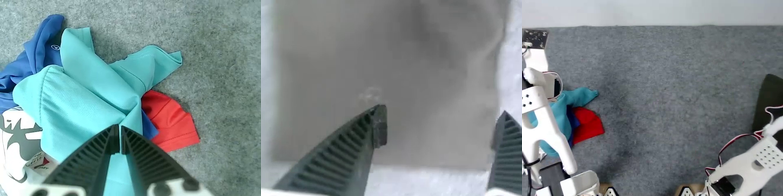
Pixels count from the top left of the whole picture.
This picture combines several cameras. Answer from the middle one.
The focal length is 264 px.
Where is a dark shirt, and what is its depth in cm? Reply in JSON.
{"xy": [390, 34], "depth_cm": 18.7}
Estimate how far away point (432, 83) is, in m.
0.20
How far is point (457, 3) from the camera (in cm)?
19.3
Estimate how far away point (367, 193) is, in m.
0.20
